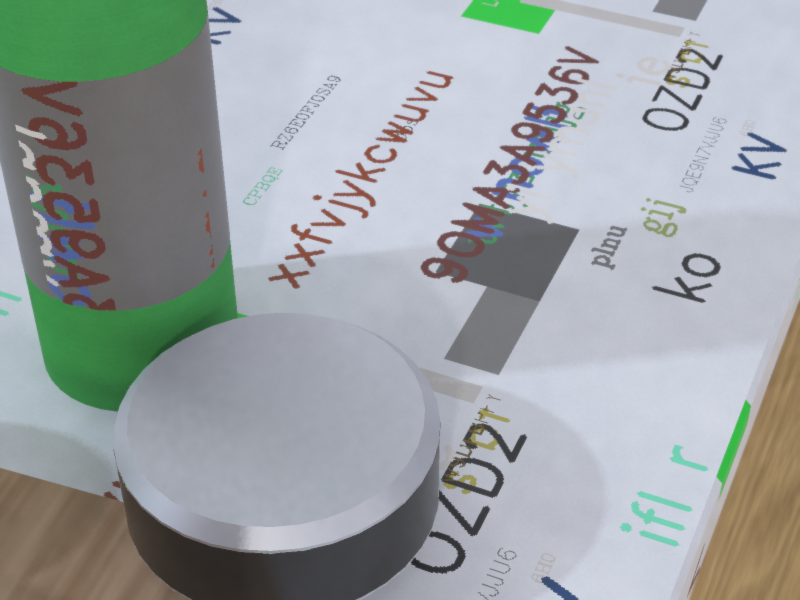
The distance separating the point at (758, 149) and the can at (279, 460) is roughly 24.3 centimeters.
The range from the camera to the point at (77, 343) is 43.9 centimeters.
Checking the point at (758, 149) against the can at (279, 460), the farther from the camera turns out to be the point at (758, 149).
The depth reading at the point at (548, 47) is 60.0 centimeters.
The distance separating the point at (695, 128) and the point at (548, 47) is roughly 7.3 centimeters.
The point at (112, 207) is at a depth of 40.4 centimeters.
